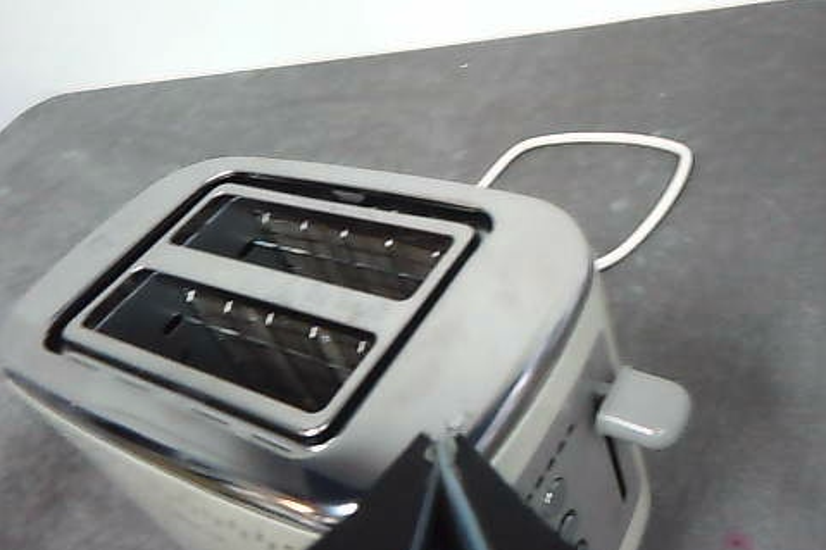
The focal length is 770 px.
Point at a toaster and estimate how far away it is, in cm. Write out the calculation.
Pixel: (257, 333)
Opposite edges: (10, 379), (622, 362)
Size in pixels = √((622 − 10)² + (379 − 362)²) = 612 px
True size ≈ 24.5 cm
Distance = focal length × true size / size in pixels = 770 × 24.5 / 612 = 30.8 cm
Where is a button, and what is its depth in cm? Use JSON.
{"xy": [552, 499], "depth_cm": 26.8}
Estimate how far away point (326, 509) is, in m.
0.227
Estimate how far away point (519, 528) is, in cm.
9.6
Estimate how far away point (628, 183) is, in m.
0.580
